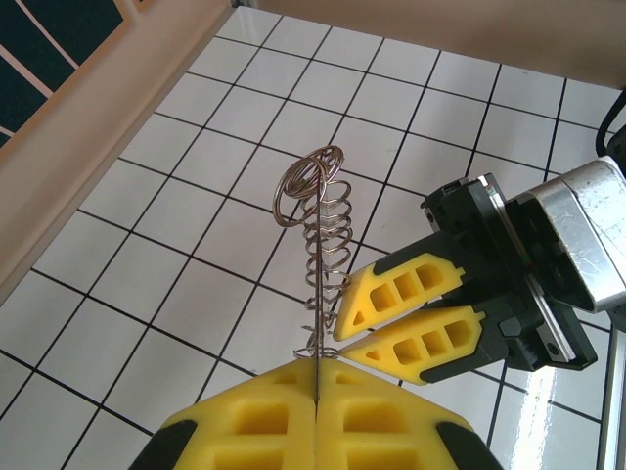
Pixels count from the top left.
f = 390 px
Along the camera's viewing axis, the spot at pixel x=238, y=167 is 57.3 cm out.
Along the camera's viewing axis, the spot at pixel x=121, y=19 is 56.8 cm out.
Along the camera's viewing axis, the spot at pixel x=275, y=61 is 67.2 cm out.
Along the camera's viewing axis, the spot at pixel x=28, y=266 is 52.5 cm out.
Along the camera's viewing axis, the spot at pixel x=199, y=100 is 64.2 cm out.
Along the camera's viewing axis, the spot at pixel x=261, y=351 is 45.1 cm out.
